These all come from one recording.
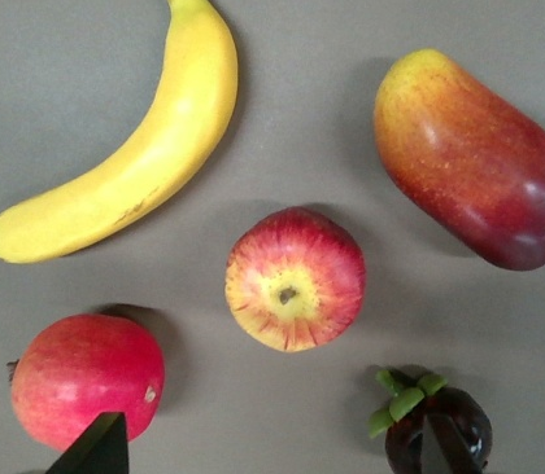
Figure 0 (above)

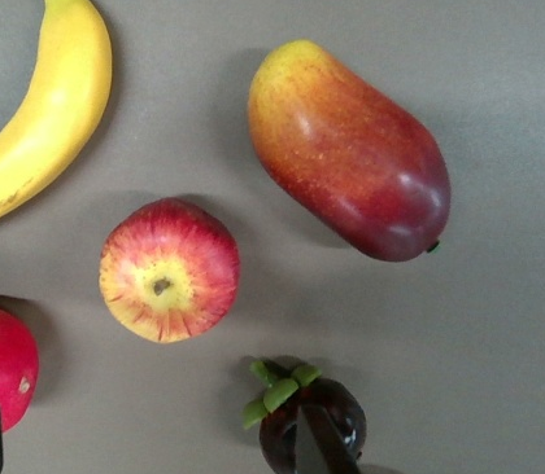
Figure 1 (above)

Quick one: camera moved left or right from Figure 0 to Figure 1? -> Right
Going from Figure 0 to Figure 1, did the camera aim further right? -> Yes
